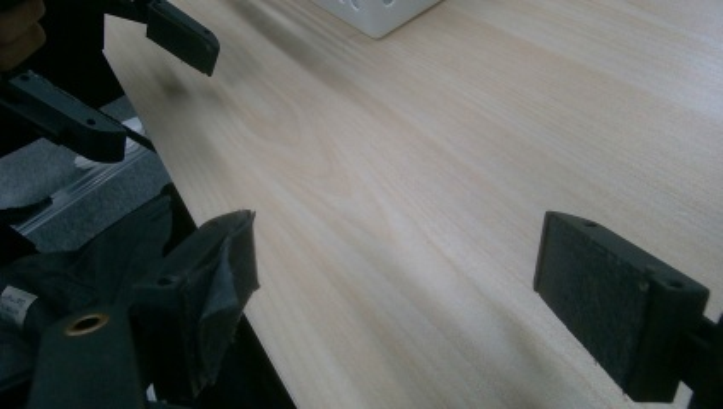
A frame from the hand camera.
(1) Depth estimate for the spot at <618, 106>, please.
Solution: 15.8 centimeters.
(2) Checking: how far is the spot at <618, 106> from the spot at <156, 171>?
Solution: 126.5 centimeters.
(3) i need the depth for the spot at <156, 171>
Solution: 116.8 centimeters.
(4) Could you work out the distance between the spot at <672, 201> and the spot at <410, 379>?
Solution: 11.2 centimeters.
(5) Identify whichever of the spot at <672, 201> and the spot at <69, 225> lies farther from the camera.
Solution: The spot at <69, 225>.
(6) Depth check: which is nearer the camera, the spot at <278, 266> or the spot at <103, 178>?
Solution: The spot at <278, 266>.
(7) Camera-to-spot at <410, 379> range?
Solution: 11.9 centimeters.
